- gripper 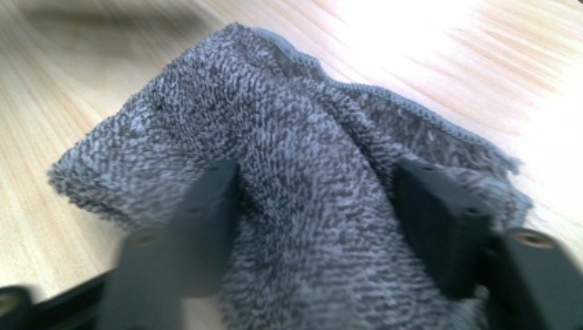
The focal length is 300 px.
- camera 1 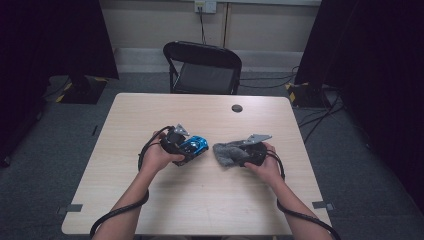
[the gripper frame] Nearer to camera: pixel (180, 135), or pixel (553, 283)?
pixel (553, 283)
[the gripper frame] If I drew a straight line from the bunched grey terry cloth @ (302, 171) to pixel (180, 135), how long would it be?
~1.8 inches
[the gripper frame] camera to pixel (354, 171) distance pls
~3.5 inches
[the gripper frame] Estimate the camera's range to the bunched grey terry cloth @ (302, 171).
~3.4 inches
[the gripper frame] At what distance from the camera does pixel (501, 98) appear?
~5.7 inches
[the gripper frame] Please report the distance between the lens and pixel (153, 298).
~1.9 inches
